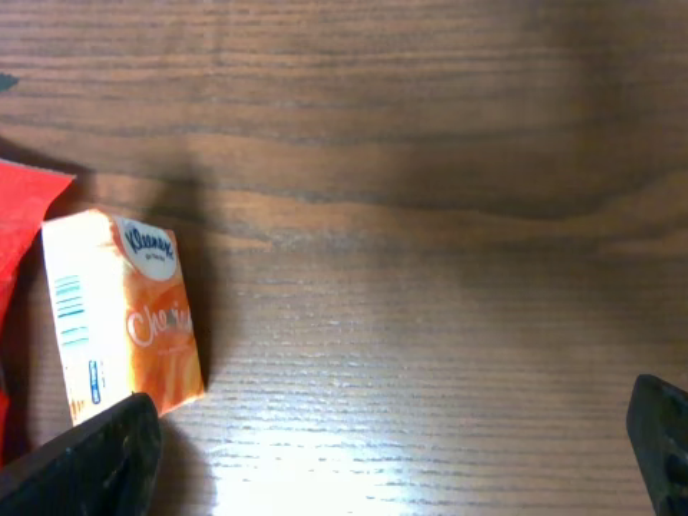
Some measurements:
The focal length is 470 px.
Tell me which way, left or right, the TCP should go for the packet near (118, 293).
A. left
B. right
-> A. left
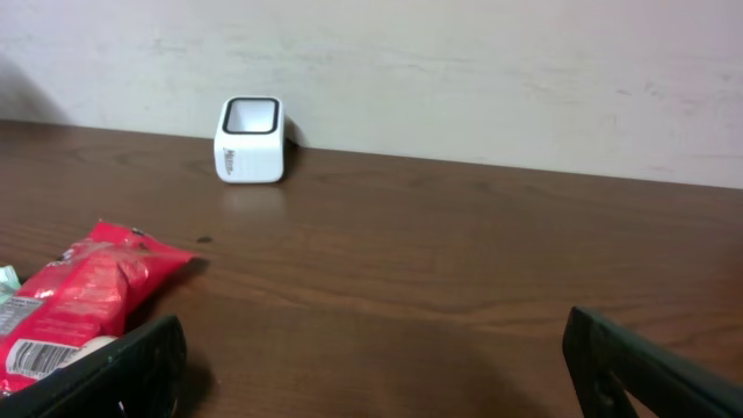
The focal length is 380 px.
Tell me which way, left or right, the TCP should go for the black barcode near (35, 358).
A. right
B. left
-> B. left
